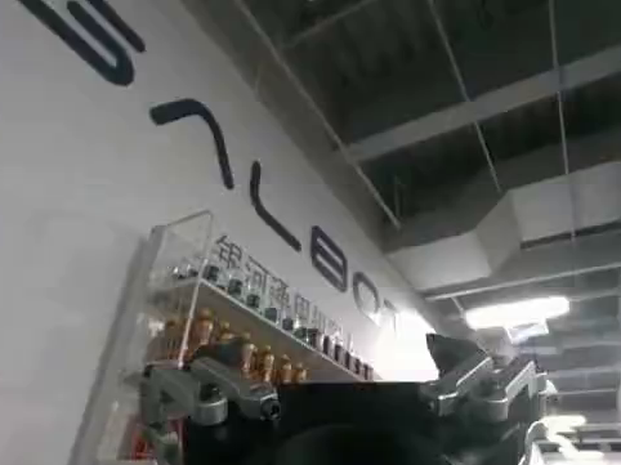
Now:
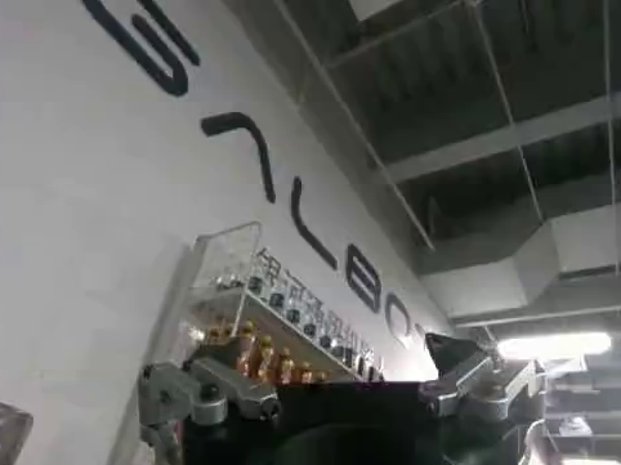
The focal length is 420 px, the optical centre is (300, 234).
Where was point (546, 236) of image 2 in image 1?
[507, 207]
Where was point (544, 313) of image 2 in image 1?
[507, 282]
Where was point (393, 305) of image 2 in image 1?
[361, 284]
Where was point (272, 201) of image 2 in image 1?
[230, 187]
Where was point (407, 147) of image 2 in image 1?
[368, 126]
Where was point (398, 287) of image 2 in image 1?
[365, 265]
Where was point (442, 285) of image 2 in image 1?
[409, 260]
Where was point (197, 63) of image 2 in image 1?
[142, 50]
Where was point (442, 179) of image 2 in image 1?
[405, 157]
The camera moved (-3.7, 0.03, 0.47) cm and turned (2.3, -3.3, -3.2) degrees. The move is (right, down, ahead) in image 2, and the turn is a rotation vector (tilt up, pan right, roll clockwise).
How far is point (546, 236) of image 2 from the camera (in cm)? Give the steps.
Same point in image 1: (507, 207)
Lens distortion: small
With the camera's turn undone = (507, 207) rotated by (-2.3, 3.3, 3.2) degrees = (538, 236)
Parallax in x = 538 − 546 = -8 px, too small to triangulate
Depth by eye ≈ 182.0 cm
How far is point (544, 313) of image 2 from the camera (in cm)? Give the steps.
Same point in image 1: (507, 282)
Lens distortion: small
With the camera's turn undone = (507, 282) rotated by (-2.3, 3.3, 3.2) degrees = (536, 314)
Parallax in x = 536 − 544 = -8 px, too small to triangulate
Depth by eye ≈ 198.0 cm
